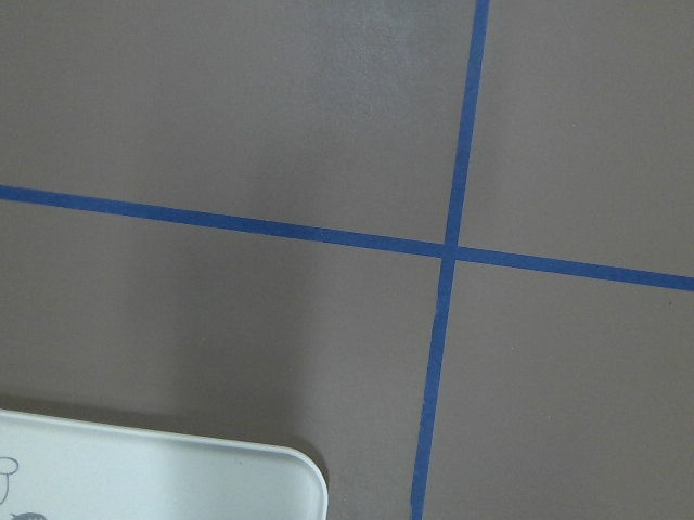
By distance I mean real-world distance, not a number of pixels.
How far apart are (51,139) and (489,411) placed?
367 millimetres

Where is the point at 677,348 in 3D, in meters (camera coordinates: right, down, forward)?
(0.234, 0.064, 0.353)

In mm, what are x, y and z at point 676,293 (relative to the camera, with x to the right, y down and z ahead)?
(233, 25, 354)

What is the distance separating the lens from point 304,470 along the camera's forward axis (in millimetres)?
348

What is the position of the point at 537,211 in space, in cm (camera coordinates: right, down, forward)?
(13.5, -3.3, 35.5)

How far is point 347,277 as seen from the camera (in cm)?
35.5

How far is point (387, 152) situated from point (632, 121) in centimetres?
17.6

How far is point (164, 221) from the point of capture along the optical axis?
13.99 inches

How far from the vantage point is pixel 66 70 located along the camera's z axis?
0.36 metres

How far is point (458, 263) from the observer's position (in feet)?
1.16

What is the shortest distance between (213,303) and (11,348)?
0.15 meters

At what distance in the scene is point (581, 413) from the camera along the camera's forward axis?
1.157ft

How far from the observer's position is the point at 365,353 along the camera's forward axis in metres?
0.35

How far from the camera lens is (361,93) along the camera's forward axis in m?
0.36

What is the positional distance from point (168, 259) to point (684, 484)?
0.40 metres

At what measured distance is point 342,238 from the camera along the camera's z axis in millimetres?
355

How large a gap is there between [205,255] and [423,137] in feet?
0.58

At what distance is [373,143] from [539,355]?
0.19m
